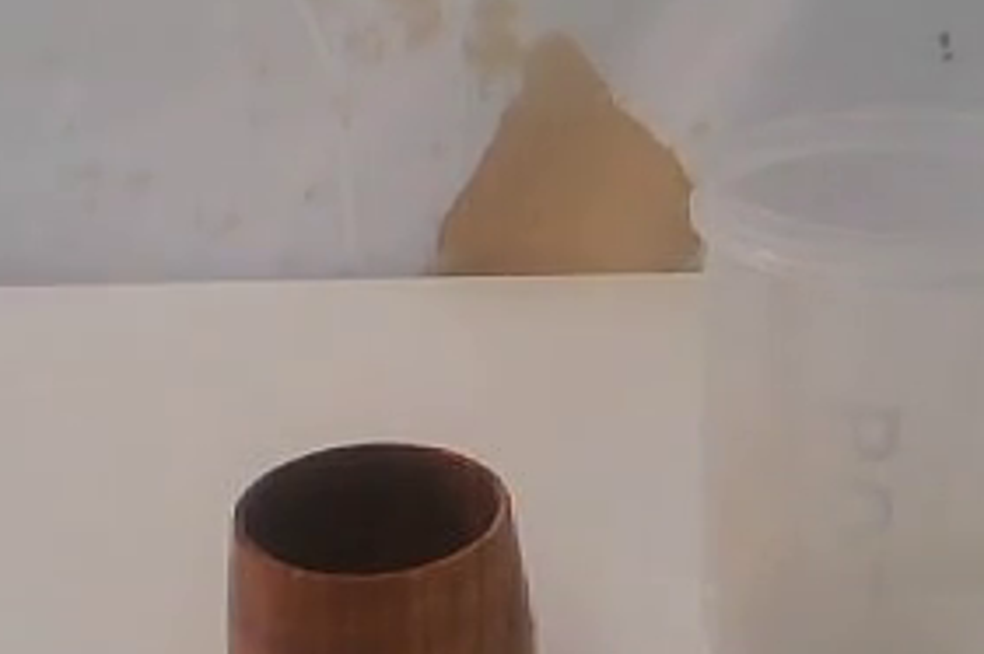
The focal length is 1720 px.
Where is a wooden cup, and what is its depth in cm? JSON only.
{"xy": [376, 592], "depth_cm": 36.5}
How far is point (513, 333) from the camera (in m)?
0.690
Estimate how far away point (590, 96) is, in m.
0.741
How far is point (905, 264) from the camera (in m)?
0.367
